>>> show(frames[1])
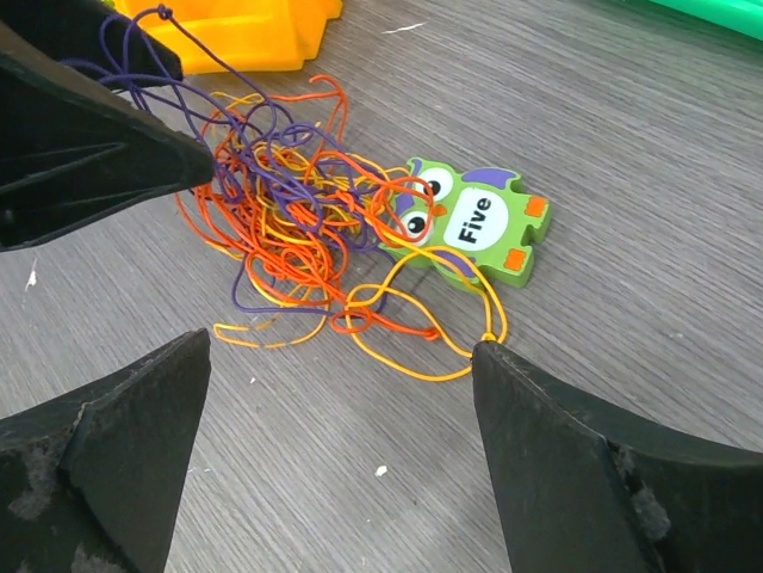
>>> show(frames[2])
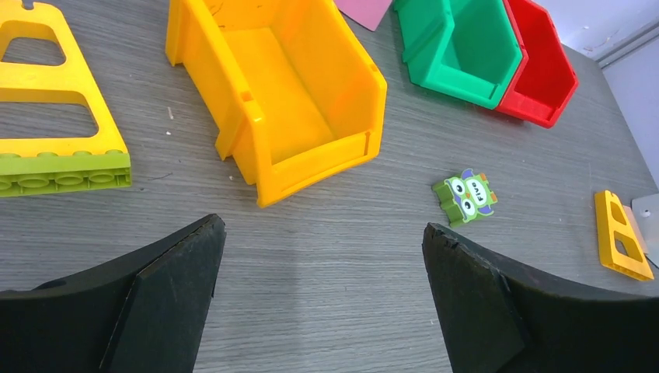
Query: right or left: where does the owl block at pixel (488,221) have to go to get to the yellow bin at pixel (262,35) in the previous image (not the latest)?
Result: left
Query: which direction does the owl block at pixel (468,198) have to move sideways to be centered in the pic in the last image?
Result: left
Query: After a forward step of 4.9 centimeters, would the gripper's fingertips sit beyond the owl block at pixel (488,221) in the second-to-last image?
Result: nope
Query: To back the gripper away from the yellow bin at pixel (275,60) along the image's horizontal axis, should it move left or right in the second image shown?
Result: right
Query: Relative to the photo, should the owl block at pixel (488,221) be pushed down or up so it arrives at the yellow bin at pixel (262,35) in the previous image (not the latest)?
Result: up
